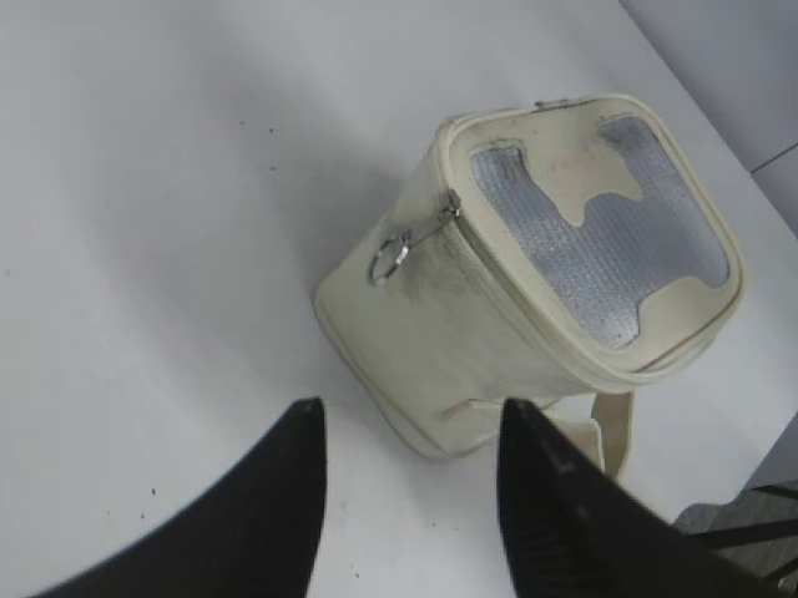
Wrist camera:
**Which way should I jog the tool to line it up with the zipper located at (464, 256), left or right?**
Right

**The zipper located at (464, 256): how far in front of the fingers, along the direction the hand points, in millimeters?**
147 millimeters

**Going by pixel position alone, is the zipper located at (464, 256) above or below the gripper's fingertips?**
Above

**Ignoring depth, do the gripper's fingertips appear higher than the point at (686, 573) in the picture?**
Yes

